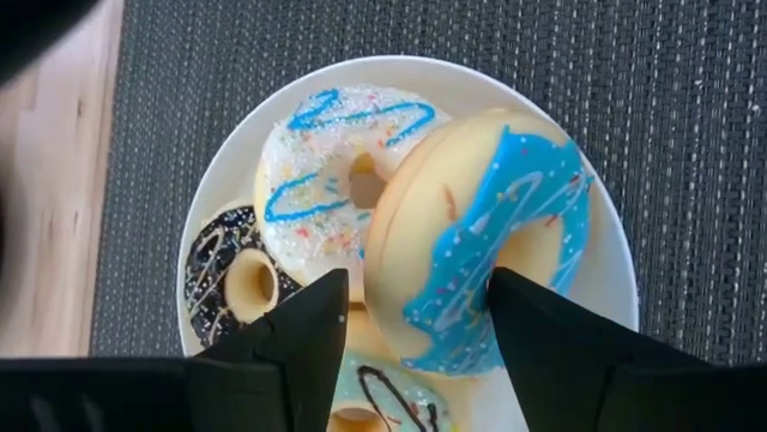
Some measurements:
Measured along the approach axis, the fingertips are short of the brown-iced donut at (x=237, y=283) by 5 centimeters.
